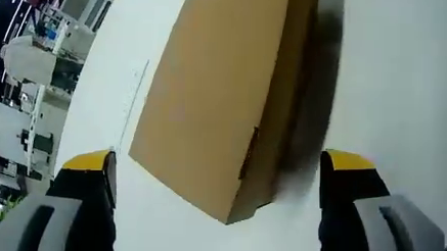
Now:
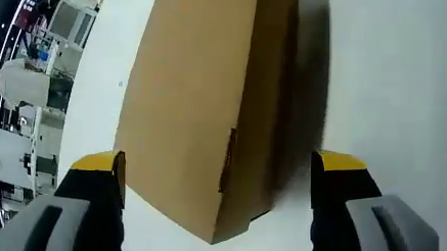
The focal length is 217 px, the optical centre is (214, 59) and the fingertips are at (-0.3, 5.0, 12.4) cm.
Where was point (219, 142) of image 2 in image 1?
[240, 137]
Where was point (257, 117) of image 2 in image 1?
[275, 116]
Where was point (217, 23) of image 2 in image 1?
[248, 36]
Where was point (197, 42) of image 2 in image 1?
[228, 50]
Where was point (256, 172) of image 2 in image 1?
[266, 166]
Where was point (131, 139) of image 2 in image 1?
[153, 128]
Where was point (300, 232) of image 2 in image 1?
[306, 226]
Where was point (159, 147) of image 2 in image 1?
[184, 139]
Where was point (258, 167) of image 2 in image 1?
[268, 161]
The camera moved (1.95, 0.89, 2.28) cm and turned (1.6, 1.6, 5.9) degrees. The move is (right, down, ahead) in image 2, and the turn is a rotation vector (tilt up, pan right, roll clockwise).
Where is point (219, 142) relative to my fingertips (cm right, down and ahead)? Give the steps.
In image 1: (240, 137)
Lens distortion: too large to triangulate
Depth ~ 12.2 cm
Right of the camera ~ 0.3 cm
Down from the camera ~ 4.9 cm
From the fingertips = (right, down, depth) - fingertips = (0.3, 4.9, 12.2) - (-0.3, 5.0, 12.4) = (0.6, -0.1, -0.2) cm
Between the fingers? yes
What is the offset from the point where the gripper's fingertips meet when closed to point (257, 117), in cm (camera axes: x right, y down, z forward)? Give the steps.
In image 1: (275, 116)
Lens distortion: too large to triangulate
Depth ~ 13.3 cm
Right of the camera ~ 2.8 cm
Down from the camera ~ 3.7 cm
From the fingertips = (right, down, depth) - fingertips = (2.8, 3.7, 13.3) - (-0.3, 5.0, 12.4) = (3.1, -1.3, 0.9) cm
Between the fingers? maybe
